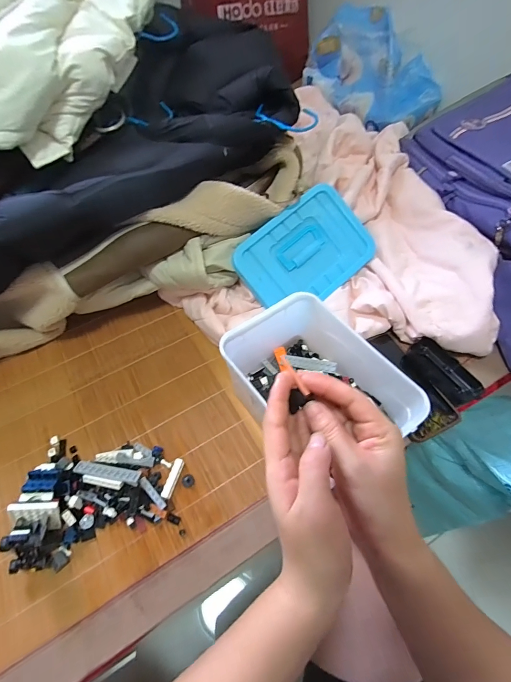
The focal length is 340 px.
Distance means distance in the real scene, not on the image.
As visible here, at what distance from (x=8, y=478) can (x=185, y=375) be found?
0.257m

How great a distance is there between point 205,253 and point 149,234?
81 mm

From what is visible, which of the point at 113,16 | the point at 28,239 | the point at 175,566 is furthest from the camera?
the point at 113,16

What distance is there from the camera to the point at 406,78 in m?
0.805

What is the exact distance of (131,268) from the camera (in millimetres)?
485

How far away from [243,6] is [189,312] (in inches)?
33.72

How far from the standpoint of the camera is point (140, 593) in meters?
0.355

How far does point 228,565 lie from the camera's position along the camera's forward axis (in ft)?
1.213

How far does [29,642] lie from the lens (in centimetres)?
33.5

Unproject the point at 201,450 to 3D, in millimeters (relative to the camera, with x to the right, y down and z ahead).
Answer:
(-73, 146, 446)

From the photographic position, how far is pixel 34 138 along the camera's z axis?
450mm

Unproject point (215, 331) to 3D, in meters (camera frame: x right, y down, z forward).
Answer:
(-0.060, -0.014, 0.502)

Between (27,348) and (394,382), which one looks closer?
(394,382)

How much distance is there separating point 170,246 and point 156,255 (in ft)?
0.079

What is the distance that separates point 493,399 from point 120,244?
63.1 centimetres

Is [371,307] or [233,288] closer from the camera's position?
[371,307]

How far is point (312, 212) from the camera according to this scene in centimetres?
54.8

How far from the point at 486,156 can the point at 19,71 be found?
2.170 ft

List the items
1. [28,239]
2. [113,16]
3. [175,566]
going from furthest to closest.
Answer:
[113,16]
[28,239]
[175,566]

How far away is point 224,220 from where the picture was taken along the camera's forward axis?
493 mm

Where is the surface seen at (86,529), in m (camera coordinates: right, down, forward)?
(-0.198, 0.220, 0.389)

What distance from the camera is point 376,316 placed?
0.519 m

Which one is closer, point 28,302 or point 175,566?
point 175,566
